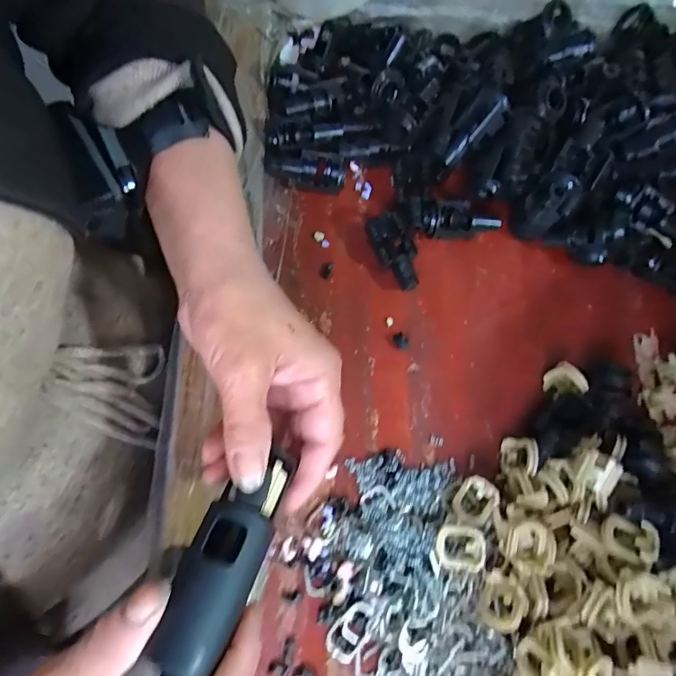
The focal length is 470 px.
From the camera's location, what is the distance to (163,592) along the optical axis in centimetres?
17.4

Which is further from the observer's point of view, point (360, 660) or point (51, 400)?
point (360, 660)

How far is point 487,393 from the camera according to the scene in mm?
308

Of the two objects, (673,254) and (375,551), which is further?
(673,254)

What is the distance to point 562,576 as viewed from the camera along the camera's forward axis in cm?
25.7

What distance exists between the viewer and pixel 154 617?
0.171 meters

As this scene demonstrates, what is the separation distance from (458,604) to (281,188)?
0.289m

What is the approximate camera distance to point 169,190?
215 millimetres

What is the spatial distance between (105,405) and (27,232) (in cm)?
12.2

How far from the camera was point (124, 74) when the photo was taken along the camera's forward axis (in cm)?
20.9

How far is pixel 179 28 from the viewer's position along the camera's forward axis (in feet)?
0.696

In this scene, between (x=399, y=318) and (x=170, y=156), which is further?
(x=399, y=318)

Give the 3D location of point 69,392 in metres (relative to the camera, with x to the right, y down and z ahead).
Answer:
(-0.135, 0.027, 0.234)

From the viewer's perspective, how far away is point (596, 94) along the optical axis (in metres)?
0.341

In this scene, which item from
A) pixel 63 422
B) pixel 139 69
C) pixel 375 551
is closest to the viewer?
pixel 139 69

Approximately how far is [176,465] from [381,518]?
12.1cm

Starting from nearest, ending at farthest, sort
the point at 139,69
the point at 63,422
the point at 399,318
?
the point at 139,69 → the point at 63,422 → the point at 399,318

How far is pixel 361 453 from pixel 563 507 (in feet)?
0.393

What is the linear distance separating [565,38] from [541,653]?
408 mm

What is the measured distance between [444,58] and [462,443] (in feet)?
0.915

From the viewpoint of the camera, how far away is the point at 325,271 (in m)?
0.315

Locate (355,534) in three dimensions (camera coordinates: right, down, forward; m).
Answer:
(0.010, 0.113, 0.268)

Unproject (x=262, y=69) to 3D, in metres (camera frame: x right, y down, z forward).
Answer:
(-0.056, -0.201, 0.348)
